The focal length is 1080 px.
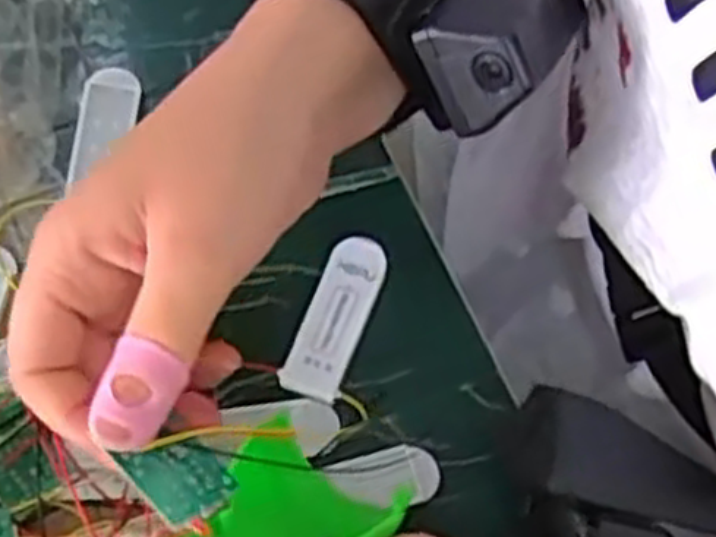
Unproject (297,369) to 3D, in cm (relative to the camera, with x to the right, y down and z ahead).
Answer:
(-2.1, 3.5, 37.0)

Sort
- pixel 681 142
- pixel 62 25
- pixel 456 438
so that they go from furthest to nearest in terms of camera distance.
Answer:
pixel 62 25
pixel 456 438
pixel 681 142

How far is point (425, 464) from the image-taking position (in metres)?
0.365

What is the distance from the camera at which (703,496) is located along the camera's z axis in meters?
0.321

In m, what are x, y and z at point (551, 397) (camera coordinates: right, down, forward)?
(0.057, 0.038, 0.318)

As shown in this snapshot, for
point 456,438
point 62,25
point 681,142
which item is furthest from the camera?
point 62,25

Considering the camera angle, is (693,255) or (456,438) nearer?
(693,255)

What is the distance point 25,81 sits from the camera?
39.9 centimetres

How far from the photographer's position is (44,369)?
285 mm

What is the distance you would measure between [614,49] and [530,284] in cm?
14.0

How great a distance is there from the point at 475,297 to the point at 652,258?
0.572ft

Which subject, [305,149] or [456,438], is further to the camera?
[456,438]

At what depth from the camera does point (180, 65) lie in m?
0.404

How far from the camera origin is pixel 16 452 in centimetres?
34.3

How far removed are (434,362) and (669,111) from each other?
0.423 feet

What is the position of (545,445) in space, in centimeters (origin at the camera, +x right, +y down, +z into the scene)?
(5.4, 5.1, 31.1)

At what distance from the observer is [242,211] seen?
0.924 feet

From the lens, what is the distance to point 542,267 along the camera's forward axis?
1.405 ft

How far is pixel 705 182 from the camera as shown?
0.276m

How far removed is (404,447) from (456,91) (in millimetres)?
131

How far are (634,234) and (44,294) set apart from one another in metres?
0.163

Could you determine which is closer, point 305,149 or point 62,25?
point 305,149

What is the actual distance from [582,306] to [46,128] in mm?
211
